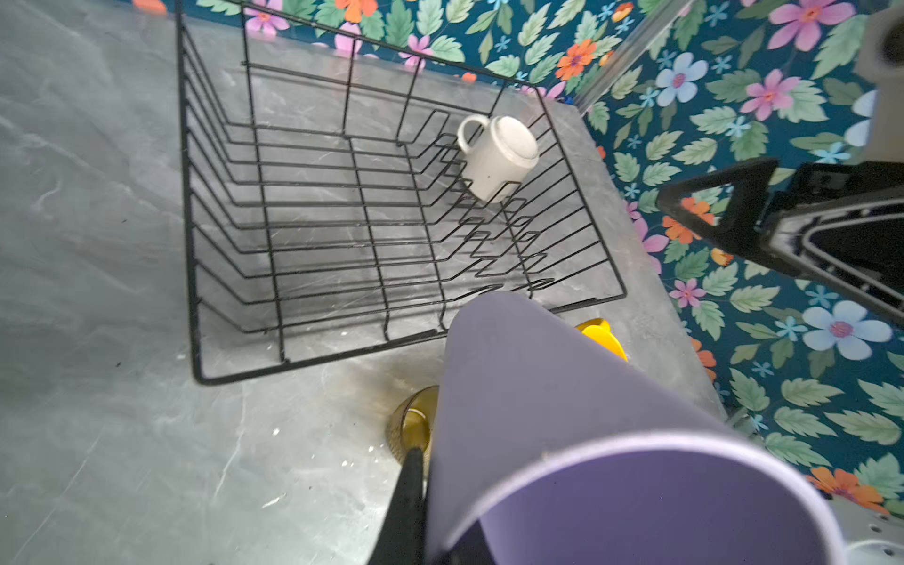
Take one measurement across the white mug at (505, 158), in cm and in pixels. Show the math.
Real span: about 10.3 cm
Edges: (464, 158), (538, 158)
Span in pixels = 538 - 464 = 74 px
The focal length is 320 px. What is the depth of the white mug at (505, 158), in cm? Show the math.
Distance from the camera = focal length * real span / span in pixels = 320 * 10.3 / 74 = 44.5 cm
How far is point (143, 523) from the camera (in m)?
0.237
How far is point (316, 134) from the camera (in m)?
0.421
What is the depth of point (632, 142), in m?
0.737
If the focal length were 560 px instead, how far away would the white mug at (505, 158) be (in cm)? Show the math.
Distance from the camera = focal length * real span / span in pixels = 560 * 10.3 / 74 = 77.9 cm
